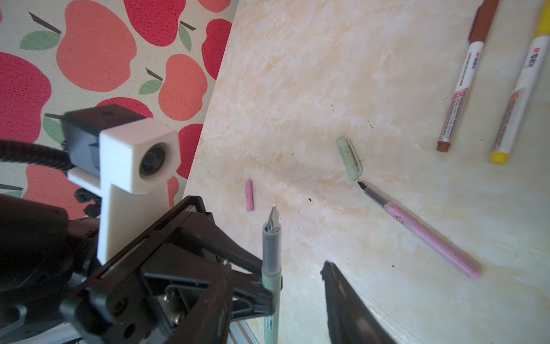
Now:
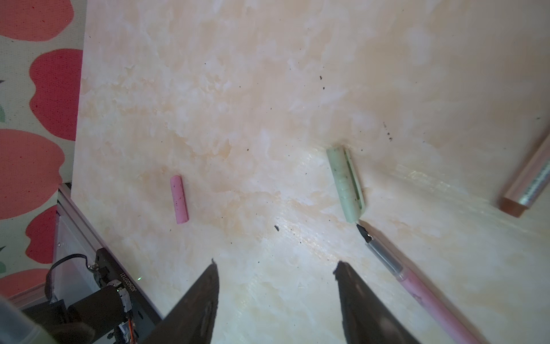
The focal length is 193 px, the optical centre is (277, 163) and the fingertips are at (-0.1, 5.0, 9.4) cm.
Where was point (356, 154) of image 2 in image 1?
[354, 140]
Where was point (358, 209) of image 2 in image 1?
[357, 171]
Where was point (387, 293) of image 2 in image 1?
[384, 228]
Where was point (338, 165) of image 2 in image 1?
[342, 146]
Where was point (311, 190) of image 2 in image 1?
[330, 169]
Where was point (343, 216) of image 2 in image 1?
[349, 178]
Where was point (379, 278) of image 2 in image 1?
[377, 217]
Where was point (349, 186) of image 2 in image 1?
[350, 157]
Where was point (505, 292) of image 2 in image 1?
[458, 205]
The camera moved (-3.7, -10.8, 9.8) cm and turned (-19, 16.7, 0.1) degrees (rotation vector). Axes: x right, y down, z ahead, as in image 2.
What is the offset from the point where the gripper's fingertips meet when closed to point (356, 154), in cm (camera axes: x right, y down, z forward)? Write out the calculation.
In image 1: (354, 140)
Lens distortion: small
Corrected for the turn = (354, 140) rotated by (19, -16.7, -0.1) degrees = (298, 74)
Disparity in y = 74 - 154 = -80 px
Pixels from centre = 74 - 163 = -89 px
Depth = (focal length * move down - pixels from centre * move ahead) / disparity = (193 * (-10.8) - (-89) * 9.8) / (-80) = (-2084.4 - (-872.2)) / (-80) = -1212.2 / (-80) = 15.2 cm
Right of the camera = (x - centre x) * depth / focal length = (356 - 277) * 15.2 / 193 = 6.2 cm
Down from the camera = (y - centre y) * depth / focal length = (154 - 163) * 15.2 / 193 = -0.7 cm
From the fingertips = (right, down, depth) - fingertips = (6.2, -0.7, 15.2) - (-0.1, 5.0, 9.4) = (6.3, -5.7, 5.8) cm
Between the fingers? no
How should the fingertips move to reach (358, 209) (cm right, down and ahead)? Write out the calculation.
In image 1: (357, 171)
Lens distortion: small
Corrected for the turn = (357, 171) rotated by (19, -16.7, -0.1) degrees = (298, 107)
Disparity in y = 107 - 209 = -102 px
Pixels from centre = 107 - 163 = -56 px
Depth = (focal length * move down - pixels from centre * move ahead) / disparity = (193 * (-10.8) - (-56) * 9.8) / (-102) = (-2084.4 - (-548.8)) / (-102) = -1535.6 / (-102) = 15.1 cm
Right of the camera ~ 6.3 cm
Down from the camera ~ 3.3 cm
From the fingertips = (right, down, depth) - fingertips = (6.3, 3.3, 15.1) - (-0.1, 5.0, 9.4) = (6.4, -1.7, 5.7) cm
Between the fingers? no
